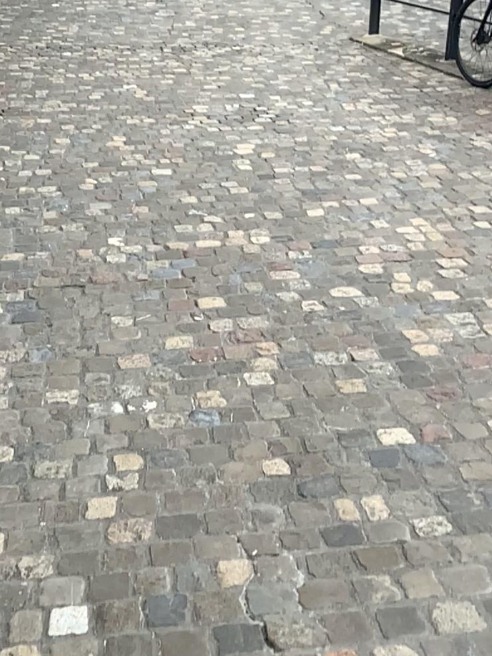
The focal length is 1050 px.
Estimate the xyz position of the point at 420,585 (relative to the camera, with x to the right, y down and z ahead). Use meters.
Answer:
(0.36, 0.53, 2.24)

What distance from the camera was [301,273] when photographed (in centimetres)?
387

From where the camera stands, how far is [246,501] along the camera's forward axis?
2.54m

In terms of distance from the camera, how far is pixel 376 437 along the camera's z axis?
282 cm

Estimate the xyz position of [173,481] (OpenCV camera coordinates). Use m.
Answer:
(-0.18, 0.38, 2.62)

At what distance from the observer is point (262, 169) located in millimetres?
4905

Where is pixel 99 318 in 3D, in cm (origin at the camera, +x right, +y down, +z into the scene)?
(-50, -3, 354)

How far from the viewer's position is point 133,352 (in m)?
3.31

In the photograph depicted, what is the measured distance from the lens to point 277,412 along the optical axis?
9.69 feet

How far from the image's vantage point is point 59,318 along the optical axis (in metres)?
3.54

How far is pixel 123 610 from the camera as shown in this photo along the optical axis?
217 centimetres

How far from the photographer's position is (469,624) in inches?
83.5
